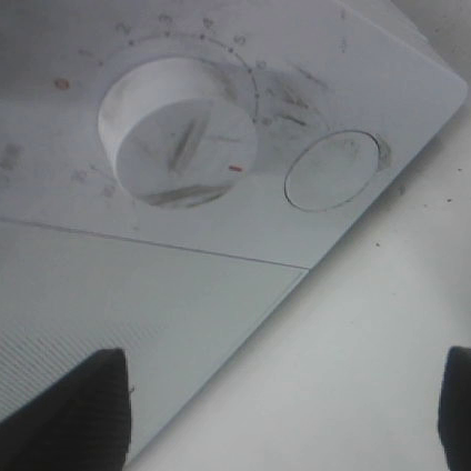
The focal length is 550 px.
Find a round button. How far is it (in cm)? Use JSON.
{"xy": [334, 169], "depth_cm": 17.6}
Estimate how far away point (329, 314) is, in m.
0.232
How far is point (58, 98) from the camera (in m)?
0.124
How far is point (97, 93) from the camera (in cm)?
12.7
